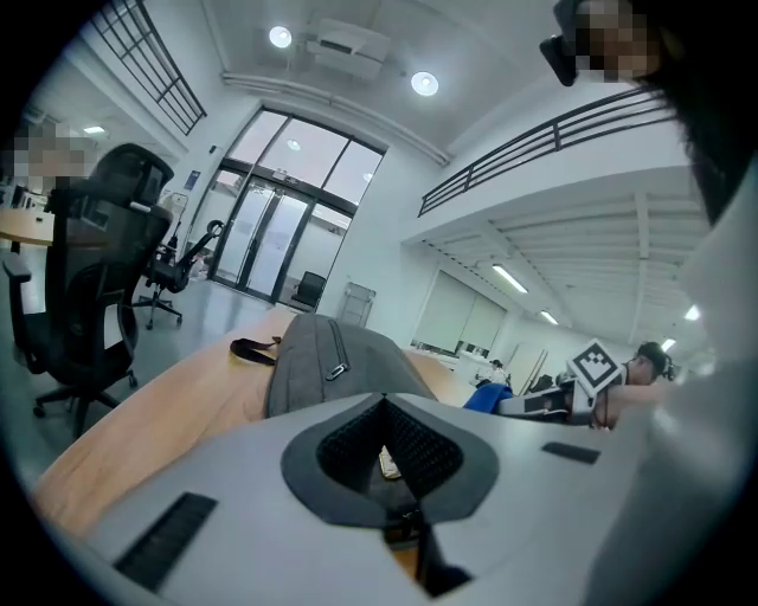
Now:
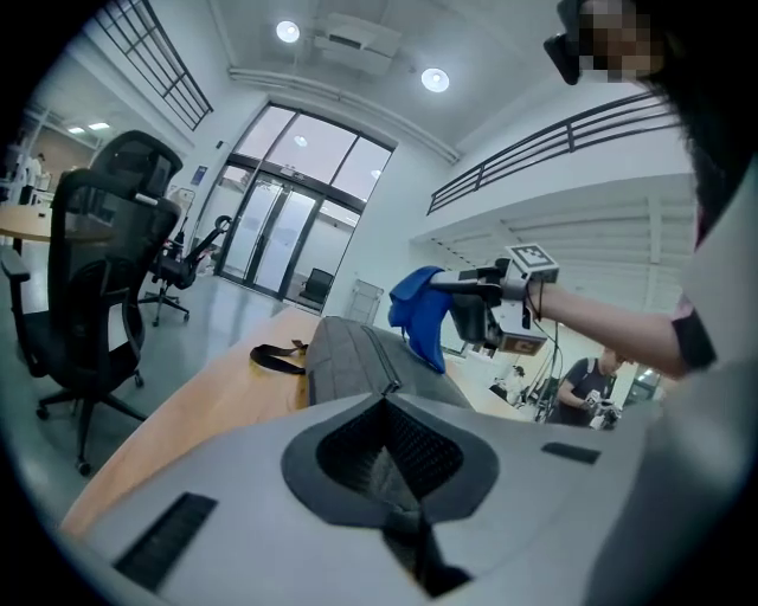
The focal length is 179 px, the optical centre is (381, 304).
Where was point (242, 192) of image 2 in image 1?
[235, 196]
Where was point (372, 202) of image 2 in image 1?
[364, 205]
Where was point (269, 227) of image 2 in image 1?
[261, 231]
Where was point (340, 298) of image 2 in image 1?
[332, 301]
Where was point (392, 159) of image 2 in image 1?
[383, 162]
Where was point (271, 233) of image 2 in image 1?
[264, 237]
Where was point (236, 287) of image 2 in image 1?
[229, 290]
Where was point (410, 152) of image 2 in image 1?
[401, 155]
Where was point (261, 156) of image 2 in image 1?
[253, 161]
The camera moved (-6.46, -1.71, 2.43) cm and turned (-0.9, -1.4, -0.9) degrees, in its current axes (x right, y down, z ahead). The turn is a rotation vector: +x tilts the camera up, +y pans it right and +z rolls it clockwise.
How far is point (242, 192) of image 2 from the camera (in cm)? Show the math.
Match in image 1: (235, 196)
Lens distortion: too large to triangulate
Estimated depth ≈ 299.0 cm
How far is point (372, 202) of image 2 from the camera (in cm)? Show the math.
Match in image 1: (364, 205)
Lens distortion: too large to triangulate
Estimated depth ≈ 357.0 cm
